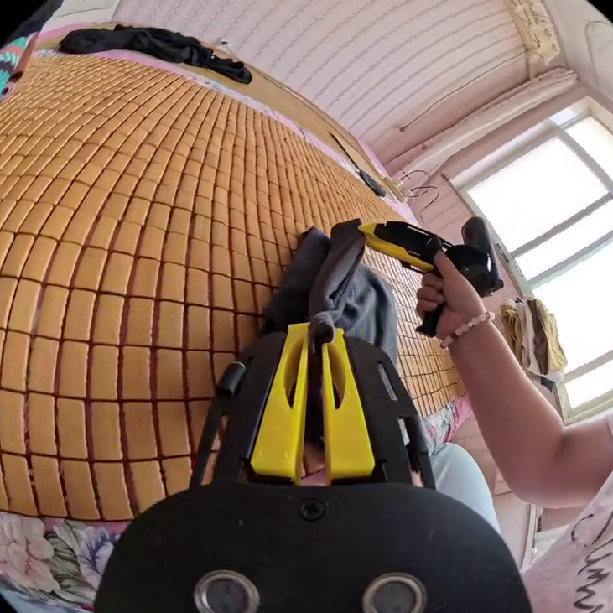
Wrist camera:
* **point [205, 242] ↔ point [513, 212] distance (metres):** 2.36
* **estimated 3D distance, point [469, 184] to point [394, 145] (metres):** 0.79
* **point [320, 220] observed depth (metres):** 0.48
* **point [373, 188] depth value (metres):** 0.97
